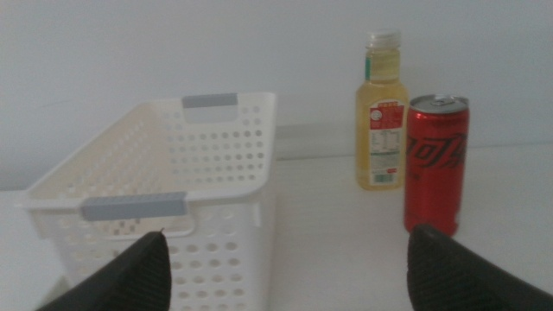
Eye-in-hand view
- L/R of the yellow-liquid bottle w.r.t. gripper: right
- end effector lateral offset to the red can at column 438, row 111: right 14.2 cm
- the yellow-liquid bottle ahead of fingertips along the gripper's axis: 36.4 cm
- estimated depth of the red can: 35.5 cm
